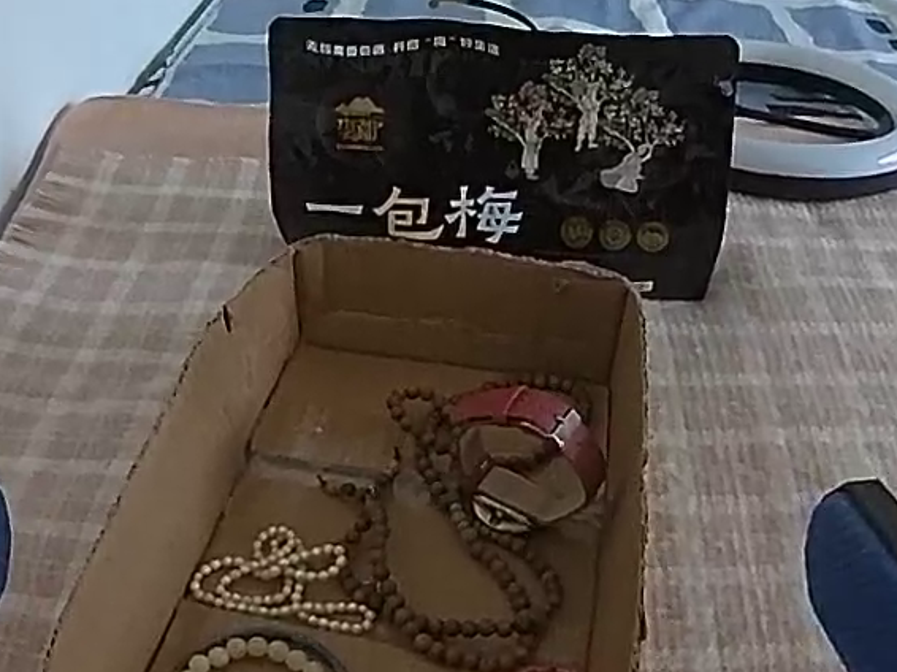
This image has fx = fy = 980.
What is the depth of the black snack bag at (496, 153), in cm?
50.1
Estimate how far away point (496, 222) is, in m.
0.506
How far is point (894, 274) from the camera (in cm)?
52.5
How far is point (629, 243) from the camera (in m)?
0.494
